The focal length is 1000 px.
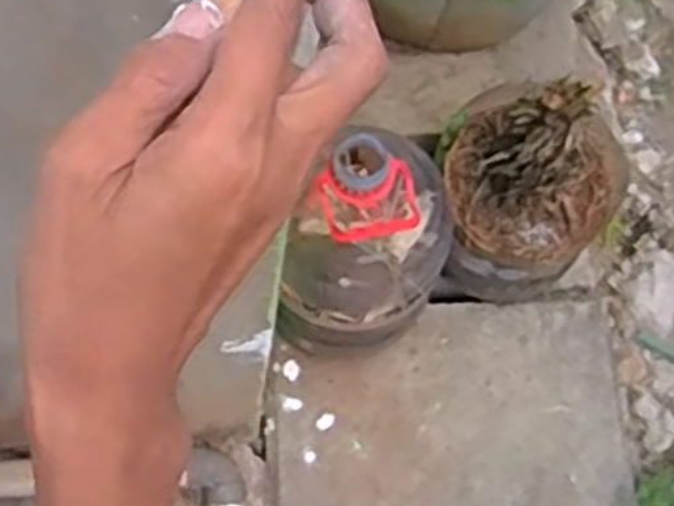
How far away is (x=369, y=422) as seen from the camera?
1.363m

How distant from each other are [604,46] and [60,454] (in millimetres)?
1564

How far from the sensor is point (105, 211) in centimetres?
25.0

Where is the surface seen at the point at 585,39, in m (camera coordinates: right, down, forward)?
(0.410, -0.351, 1.677)

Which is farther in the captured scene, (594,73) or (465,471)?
(594,73)

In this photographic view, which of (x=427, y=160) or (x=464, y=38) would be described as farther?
(x=464, y=38)

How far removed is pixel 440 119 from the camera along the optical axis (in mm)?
1380

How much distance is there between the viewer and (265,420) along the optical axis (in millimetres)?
1357

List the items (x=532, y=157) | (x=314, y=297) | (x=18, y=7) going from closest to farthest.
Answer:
(x=18, y=7), (x=532, y=157), (x=314, y=297)

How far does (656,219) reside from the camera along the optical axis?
5.248 ft

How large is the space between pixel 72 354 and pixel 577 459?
3.912ft

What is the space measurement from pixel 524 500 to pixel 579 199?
0.410 metres

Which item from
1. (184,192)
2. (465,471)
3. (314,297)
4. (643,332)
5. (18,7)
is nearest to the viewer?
(184,192)

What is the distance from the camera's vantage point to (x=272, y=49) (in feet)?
0.861

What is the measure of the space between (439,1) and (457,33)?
0.117 meters

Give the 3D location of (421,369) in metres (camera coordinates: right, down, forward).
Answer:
(0.116, 0.160, 1.387)

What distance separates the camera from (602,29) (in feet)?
5.537

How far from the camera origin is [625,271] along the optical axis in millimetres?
1547

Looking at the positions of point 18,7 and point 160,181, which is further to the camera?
point 18,7

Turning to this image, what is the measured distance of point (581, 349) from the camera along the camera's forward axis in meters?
1.412

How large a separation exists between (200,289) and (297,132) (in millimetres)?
50

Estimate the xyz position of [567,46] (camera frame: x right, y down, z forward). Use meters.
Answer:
(0.353, -0.316, 1.557)

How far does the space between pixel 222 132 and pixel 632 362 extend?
1373 millimetres
